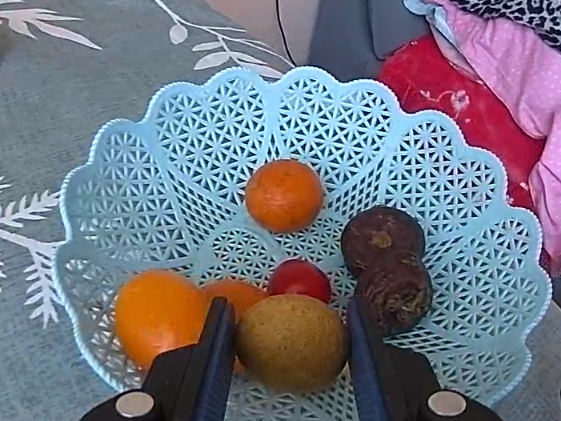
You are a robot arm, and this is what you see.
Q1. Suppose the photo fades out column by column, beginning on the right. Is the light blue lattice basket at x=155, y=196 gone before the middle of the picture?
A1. no

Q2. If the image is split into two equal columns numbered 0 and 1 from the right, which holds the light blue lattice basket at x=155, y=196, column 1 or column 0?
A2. column 1

